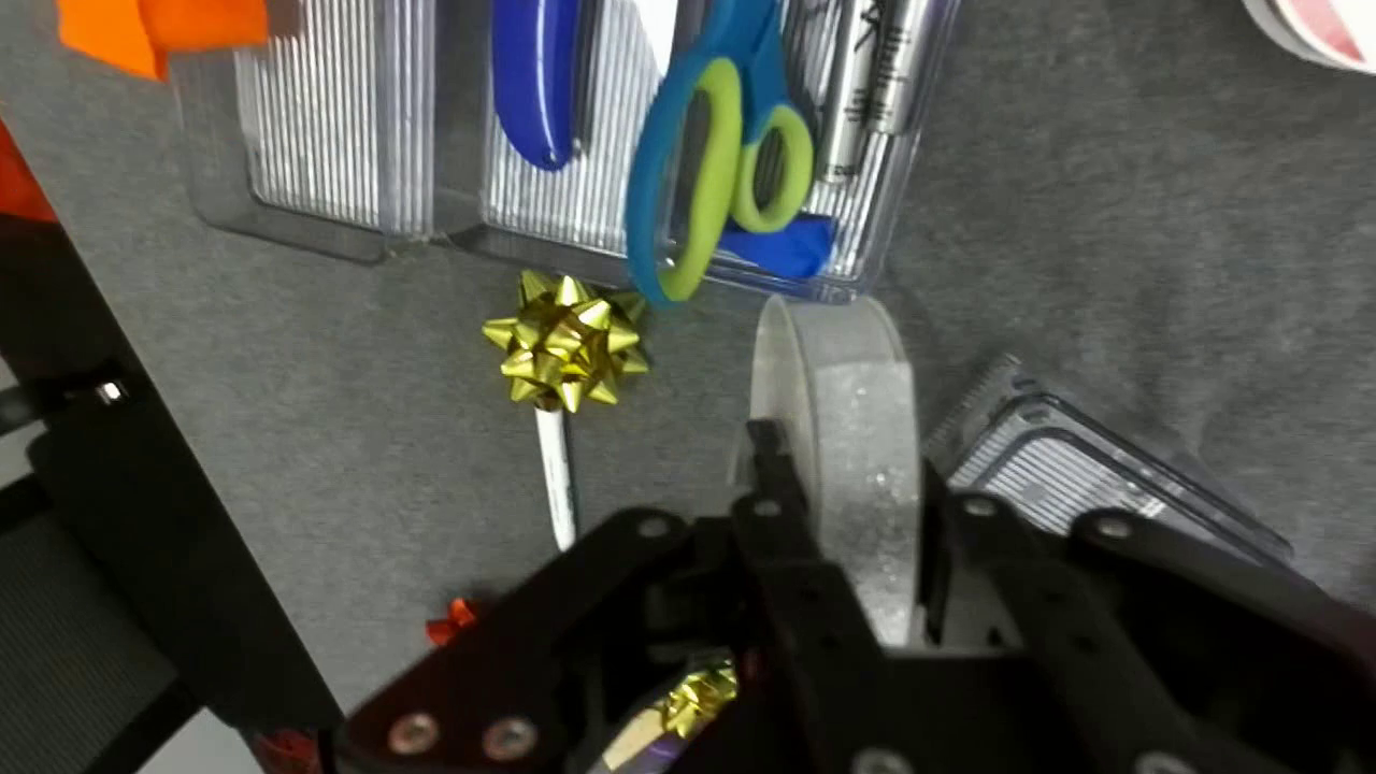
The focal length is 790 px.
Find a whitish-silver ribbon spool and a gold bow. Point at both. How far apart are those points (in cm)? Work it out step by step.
Whitish-silver ribbon spool: pixel (859, 429), depth ≈ 14.2 cm
Gold bow: pixel (567, 341), depth ≈ 34.2 cm
Difference across the image ≈ 8.8 cm
Depth difference = 34.2 − 14.2 = 20.0 cm
Distance = √(difference across the image² + depth difference²) = √(8.8² + 20.0²) = 21.9 cm
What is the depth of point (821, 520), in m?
0.14
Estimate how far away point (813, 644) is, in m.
0.09
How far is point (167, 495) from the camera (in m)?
1.16
